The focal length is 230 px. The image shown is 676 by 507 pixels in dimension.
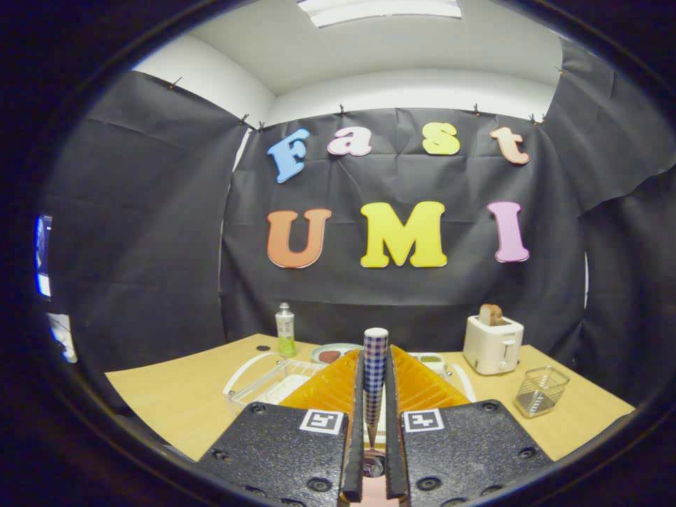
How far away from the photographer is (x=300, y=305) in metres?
0.957

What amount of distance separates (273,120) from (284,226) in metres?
1.063

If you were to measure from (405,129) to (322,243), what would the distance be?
0.792m

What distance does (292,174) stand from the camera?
3.554 ft

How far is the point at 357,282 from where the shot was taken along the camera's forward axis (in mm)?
908

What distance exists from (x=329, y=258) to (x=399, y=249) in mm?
295

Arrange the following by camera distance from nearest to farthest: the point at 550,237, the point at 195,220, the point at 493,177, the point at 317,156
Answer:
1. the point at 550,237
2. the point at 493,177
3. the point at 195,220
4. the point at 317,156

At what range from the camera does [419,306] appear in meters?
0.816

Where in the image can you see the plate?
(334,353)

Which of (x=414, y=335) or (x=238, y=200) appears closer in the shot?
(x=414, y=335)

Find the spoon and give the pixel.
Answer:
(375, 373)

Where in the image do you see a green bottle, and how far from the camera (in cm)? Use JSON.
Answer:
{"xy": [284, 329], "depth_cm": 68.5}

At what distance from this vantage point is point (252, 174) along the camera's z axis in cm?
113.3

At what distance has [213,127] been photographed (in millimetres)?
931

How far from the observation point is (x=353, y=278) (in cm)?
91.5

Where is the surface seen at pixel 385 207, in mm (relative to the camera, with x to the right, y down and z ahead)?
(197, -226, 933)

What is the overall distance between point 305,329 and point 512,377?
815 millimetres

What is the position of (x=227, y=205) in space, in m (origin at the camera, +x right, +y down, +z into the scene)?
(-0.625, -0.299, 1.127)

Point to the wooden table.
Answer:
[165, 394]

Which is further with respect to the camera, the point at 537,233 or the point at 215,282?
the point at 215,282

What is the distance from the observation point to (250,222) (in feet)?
3.556
